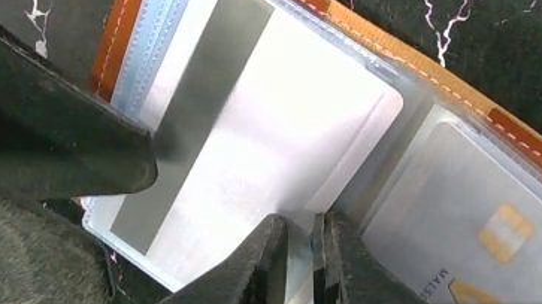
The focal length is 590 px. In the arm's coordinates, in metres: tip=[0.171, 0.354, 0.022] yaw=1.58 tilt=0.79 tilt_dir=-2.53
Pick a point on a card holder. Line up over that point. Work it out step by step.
Card holder: at (282, 106)
Where the gripper would land: (300, 223)
Error right in the image ≈ -0.001 m
Error up in the image ≈ 0.030 m
Image right, in the arm's axes = (cos(yaw), sin(yaw)) = (cos(1.58), sin(1.58)) = (-0.009, 1.000)
Image up, in the arm's axes = (-sin(yaw), cos(yaw)) = (-1.000, -0.009)
Move = error right × image right + error up × image up = -0.001 × (-0.009, 1.000) + 0.030 × (-1.000, -0.009) = (-0.030, -0.001) m
New position = tip + move = (0.171, 0.354) + (-0.030, -0.001) = (0.141, 0.353) m
Length of the move = √((-0.030)² + (-0.001)²) = 0.030 m
Lined up before moving (within 0.02 m)? 0.030 ≥ 0.02, so no
